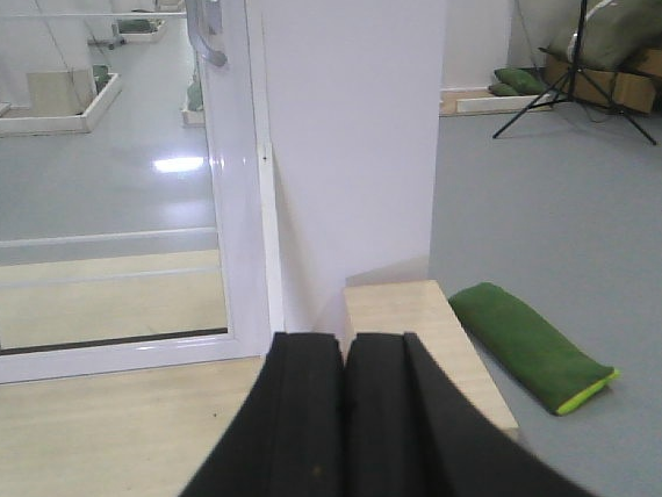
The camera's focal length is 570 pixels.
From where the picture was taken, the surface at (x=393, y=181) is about 4.2 feet away.
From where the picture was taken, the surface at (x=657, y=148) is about 9.6 feet away.
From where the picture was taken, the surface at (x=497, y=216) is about 7.4 feet away.
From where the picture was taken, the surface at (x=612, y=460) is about 4.1 feet away.
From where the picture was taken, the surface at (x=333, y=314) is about 4.6 feet away.
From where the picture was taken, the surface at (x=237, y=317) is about 4.6 feet away.
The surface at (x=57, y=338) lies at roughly 4.4 feet from the camera.
